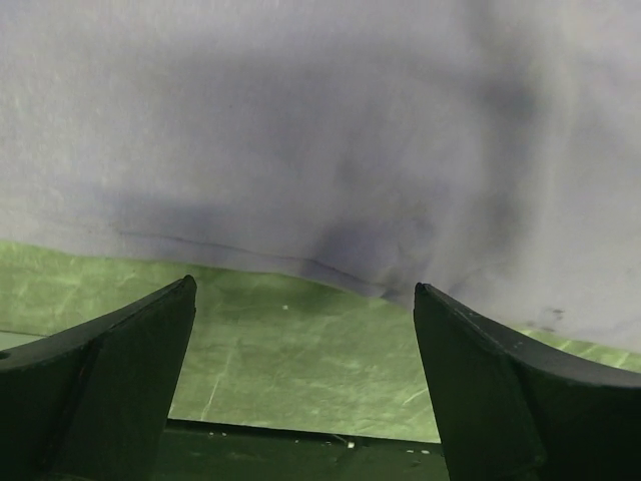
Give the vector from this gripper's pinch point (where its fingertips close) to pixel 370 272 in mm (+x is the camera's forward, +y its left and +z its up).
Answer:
(21, -28, 5)

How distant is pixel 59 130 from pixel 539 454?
0.152 meters

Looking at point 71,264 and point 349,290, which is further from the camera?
point 349,290

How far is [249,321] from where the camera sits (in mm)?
174

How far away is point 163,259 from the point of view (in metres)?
0.152

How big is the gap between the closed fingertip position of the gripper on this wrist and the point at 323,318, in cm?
3.5

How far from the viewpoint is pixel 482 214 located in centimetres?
16.5

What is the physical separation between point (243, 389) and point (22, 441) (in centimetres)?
13.6

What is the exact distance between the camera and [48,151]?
0.127m

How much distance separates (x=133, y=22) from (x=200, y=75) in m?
0.023

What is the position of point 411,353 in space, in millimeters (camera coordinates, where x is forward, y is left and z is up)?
(199, -47, -56)

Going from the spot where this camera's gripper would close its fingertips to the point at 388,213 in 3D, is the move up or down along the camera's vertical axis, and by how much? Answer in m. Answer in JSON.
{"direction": "up", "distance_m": 0.029}

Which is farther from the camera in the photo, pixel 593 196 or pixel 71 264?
pixel 593 196

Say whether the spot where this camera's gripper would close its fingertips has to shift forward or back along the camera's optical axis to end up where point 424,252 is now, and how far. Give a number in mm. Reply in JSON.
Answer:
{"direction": "forward", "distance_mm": 20}

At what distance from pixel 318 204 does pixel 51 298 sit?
112mm

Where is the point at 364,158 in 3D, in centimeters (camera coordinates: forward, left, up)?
(14.5, -1.7, 3.1)

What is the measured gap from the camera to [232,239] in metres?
0.153

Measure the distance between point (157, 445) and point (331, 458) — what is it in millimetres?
143

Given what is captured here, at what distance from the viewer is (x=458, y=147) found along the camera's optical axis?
149mm

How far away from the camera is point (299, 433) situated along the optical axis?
21.7 cm

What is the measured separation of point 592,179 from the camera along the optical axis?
0.541ft

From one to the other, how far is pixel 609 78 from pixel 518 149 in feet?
0.130

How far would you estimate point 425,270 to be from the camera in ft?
0.573

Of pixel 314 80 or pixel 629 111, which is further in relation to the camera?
pixel 629 111

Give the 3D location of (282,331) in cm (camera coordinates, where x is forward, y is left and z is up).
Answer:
(17.9, 1.6, -4.0)
